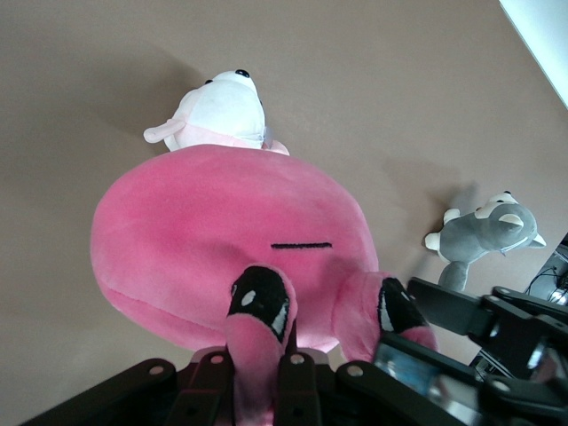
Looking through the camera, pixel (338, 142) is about 609 millimeters away.
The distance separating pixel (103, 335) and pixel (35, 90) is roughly 379 millimeters.
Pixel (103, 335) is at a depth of 564 millimeters.
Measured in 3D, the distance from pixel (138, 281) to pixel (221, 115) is 243 millimeters.
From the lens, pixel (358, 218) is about 206 millimeters away.
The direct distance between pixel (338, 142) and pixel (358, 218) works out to 427 millimeters.
